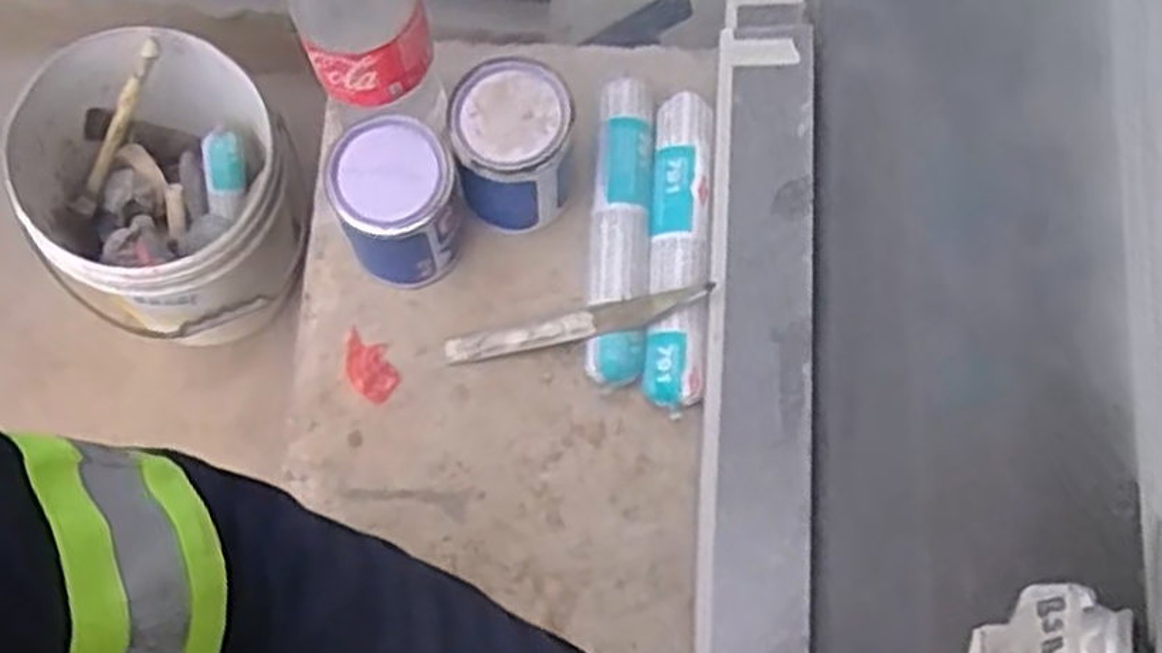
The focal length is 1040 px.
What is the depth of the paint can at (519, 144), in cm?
85.2
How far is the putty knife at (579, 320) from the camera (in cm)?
85.7
